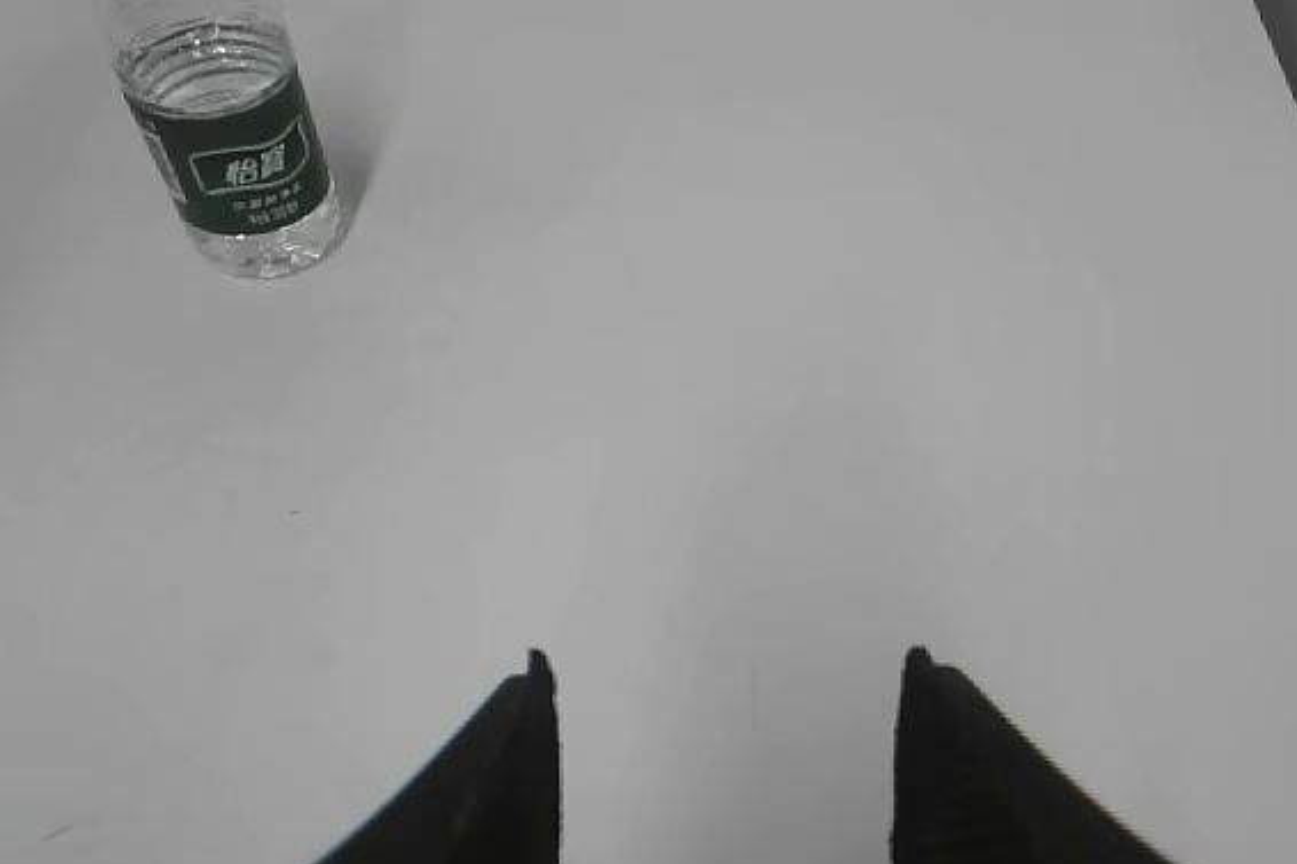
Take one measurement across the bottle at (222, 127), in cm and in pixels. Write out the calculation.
Real span ≈ 5.6 cm
Endpoints: (149, 151), (307, 101)
Span in the image = √((307 - 149)² + (151 - 101)²) = 166 px
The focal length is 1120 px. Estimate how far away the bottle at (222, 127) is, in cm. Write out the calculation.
Distance = focal length · real span / span in the image = 1120 · 5.6 / 166 = 37.8 cm
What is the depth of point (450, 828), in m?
0.086
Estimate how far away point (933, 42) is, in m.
0.578
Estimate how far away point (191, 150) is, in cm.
39.4
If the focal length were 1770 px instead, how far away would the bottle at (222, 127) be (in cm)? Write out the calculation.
Distance = focal length · real span / span in the image = 1770 · 5.6 / 166 = 59.7 cm
